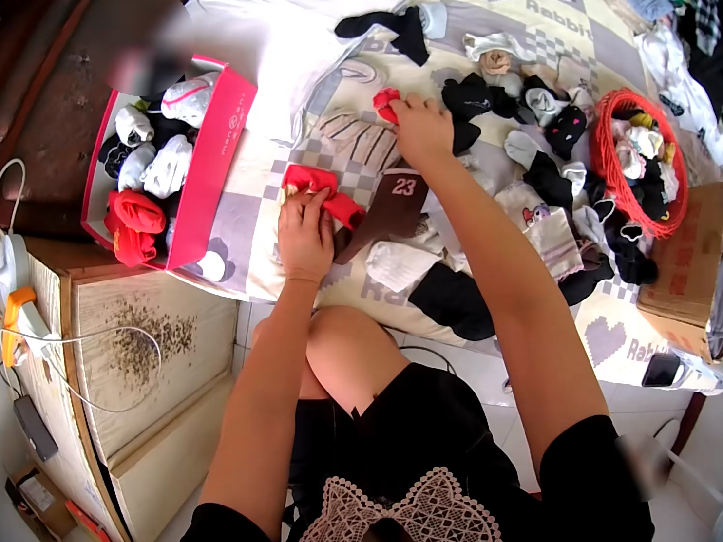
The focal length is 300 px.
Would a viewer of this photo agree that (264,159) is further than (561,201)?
Yes

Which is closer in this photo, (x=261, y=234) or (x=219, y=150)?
(x=219, y=150)

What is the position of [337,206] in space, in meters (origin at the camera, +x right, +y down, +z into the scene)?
(-0.033, -0.089, 0.411)

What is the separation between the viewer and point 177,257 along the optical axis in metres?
0.373

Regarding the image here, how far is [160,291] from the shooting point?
0.470m

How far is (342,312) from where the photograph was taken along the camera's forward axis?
435mm

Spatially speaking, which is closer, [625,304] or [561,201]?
[561,201]

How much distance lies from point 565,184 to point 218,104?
0.503 meters

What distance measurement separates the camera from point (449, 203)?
1.092 feet

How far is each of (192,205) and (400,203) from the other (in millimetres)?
289

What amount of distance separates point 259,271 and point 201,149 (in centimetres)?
21.4

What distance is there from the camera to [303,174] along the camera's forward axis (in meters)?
0.411

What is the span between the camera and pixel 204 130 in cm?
31.5

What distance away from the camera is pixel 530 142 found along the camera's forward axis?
42.4 centimetres

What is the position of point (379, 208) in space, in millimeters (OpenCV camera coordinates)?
(25, -85, 402)

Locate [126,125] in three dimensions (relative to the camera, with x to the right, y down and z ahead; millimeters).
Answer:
(-322, -201, 281)

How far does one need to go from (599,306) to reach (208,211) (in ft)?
2.289

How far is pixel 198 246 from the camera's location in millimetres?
435

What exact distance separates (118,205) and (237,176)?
205 mm

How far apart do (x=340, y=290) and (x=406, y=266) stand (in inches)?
4.34

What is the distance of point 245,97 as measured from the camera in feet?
1.208
